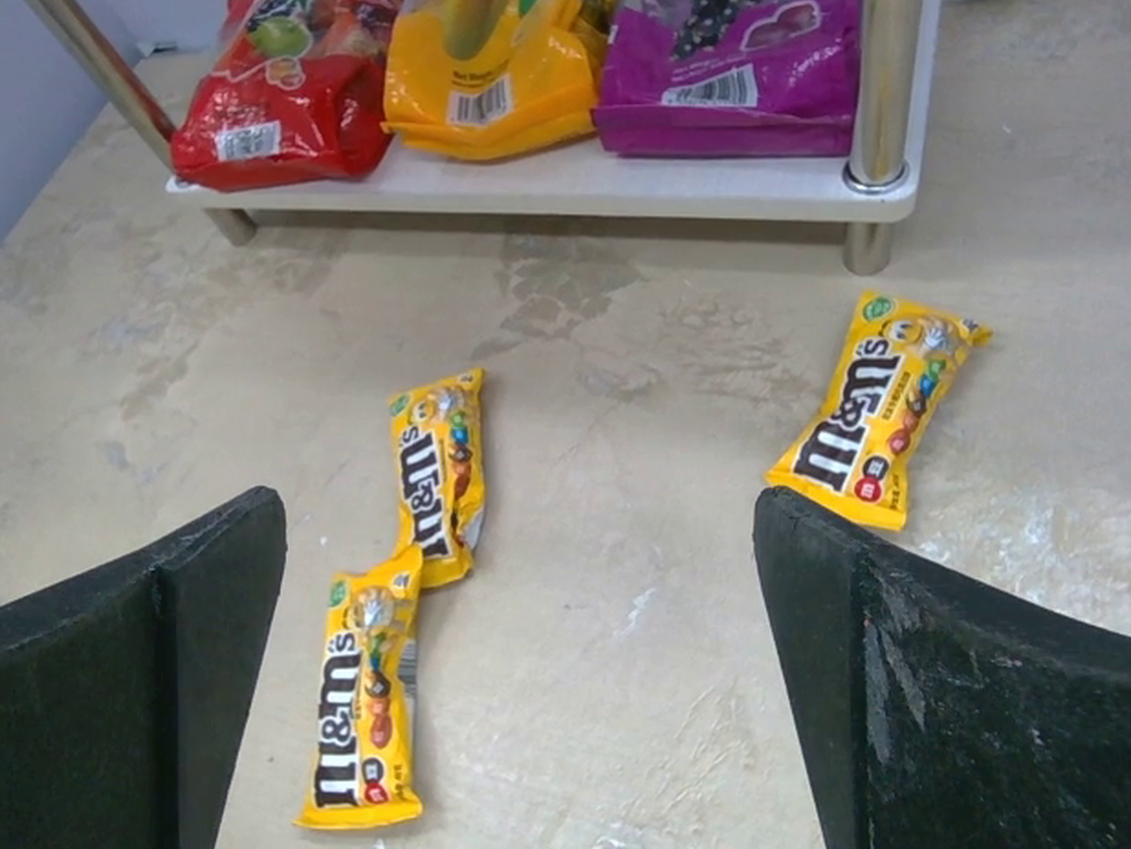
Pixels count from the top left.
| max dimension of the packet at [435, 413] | 11.7 cm |
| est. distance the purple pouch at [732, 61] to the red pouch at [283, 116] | 27.2 cm |
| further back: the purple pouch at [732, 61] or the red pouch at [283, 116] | the red pouch |
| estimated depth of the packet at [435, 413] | 44.9 cm |
